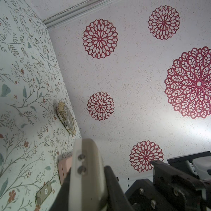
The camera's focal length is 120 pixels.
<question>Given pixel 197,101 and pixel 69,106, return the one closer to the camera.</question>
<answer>pixel 69,106</answer>
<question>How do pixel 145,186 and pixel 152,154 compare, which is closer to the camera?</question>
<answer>pixel 145,186</answer>
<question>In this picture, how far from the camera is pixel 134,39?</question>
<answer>70.6 cm</answer>
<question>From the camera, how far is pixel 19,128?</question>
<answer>23.3 cm</answer>
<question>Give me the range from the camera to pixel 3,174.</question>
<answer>17.3 cm</answer>
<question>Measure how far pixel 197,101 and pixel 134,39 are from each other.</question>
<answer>50.4 cm</answer>
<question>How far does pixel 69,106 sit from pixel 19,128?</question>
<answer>41.0 cm</answer>
